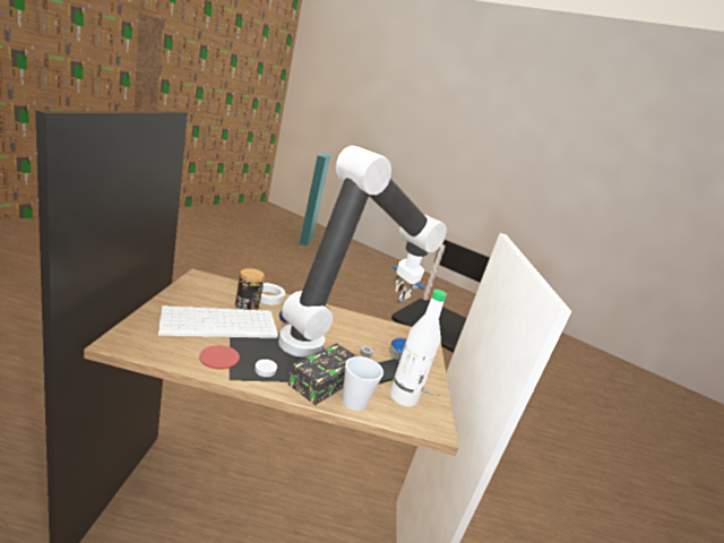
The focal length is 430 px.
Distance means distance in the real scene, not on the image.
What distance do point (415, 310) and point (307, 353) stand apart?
136.2cm

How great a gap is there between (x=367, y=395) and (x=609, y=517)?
5.659 feet

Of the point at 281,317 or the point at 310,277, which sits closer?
the point at 310,277

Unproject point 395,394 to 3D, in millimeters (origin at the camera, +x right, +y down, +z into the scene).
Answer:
(84, 307, 1065)

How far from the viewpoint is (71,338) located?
1.022 meters

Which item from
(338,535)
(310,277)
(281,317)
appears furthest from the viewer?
(338,535)

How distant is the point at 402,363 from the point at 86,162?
83.9 centimetres

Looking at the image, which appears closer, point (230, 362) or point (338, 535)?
point (230, 362)

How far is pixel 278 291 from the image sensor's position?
1426mm

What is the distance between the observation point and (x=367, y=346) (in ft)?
4.064

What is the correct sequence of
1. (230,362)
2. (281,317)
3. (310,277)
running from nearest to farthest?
1. (230,362)
2. (310,277)
3. (281,317)

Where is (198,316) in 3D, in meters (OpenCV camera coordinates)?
(-0.447, 0.122, 1.164)

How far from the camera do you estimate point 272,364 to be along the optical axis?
1053 millimetres

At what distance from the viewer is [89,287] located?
1.039 metres

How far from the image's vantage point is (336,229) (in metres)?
1.063

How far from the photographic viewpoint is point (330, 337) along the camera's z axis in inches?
49.93

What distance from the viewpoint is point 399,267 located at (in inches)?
53.76

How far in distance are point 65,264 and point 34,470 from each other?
3.450ft

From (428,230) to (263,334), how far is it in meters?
0.546

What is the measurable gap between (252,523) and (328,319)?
2.995 feet

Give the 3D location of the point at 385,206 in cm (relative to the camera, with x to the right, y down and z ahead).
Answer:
(6.1, -17.2, 112.7)

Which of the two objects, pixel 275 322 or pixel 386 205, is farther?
pixel 275 322

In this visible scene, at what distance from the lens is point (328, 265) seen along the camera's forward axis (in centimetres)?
108.4
